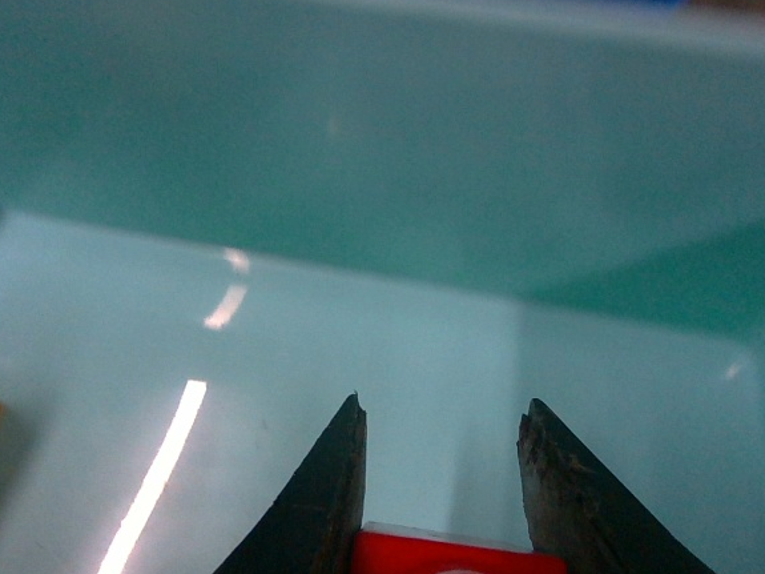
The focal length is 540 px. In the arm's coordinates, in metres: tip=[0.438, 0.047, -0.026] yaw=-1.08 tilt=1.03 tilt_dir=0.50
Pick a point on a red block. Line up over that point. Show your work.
Red block: pixel (459, 572)
Where the gripper would land: (427, 471)
Error right in the picture ≈ 0.001 m
Error up in the picture ≈ -0.026 m
Picture right, in the arm's axes = (cos(yaw), sin(yaw)) = (cos(-1.08), sin(-1.08)) = (0.471, -0.882)
Picture up, in the arm's axes = (-sin(yaw), cos(yaw)) = (0.882, 0.471)
Move = error right × picture right + error up × picture up = 0.001 × (0.471, -0.882) + (-0.026) × (0.882, 0.471) = (-0.022, -0.013) m
New position = tip + move = (0.438, 0.047) + (-0.022, -0.013) = (0.416, 0.034) m
Distance to move = √((-0.022)² + (-0.013)²) = 0.026 m
Lined up before the move (within 0.02 m)? 0.026 ≥ 0.02, so no
